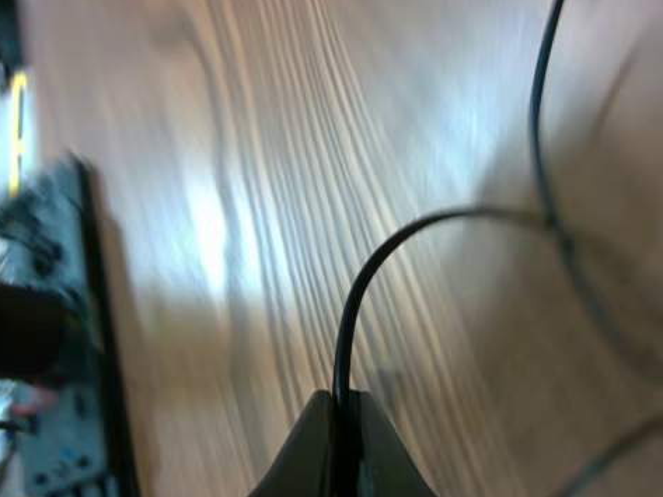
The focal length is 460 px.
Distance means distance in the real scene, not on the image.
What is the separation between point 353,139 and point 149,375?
0.212m

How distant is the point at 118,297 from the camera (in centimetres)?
34.0

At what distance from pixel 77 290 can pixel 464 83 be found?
11.64 inches

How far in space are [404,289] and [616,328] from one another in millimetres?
109

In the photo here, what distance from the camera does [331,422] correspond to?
7.9cm

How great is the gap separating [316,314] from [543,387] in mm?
132

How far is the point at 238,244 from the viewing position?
1.025ft

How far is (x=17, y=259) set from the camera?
348mm

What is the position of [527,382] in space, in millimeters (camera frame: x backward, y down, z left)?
(-228, 69, -101)

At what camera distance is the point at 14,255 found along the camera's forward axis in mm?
350

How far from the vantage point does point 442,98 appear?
0.283 metres

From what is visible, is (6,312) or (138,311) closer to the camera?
(6,312)

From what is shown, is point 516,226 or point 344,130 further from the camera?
point 344,130

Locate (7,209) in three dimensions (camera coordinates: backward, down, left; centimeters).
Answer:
(-36.9, -3.1, 25.8)

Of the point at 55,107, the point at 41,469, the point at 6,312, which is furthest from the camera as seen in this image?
the point at 55,107

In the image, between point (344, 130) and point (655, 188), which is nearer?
point (655, 188)

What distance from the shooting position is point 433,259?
261 mm

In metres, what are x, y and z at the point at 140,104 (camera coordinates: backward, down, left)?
(-0.381, -0.120, 0.158)

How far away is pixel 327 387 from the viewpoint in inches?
10.45

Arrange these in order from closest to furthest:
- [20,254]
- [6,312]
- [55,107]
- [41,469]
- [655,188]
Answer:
[655,188] < [6,312] < [41,469] < [20,254] < [55,107]

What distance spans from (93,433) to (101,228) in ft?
0.511

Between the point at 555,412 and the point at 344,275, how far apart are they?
0.135m

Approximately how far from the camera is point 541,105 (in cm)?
26.0
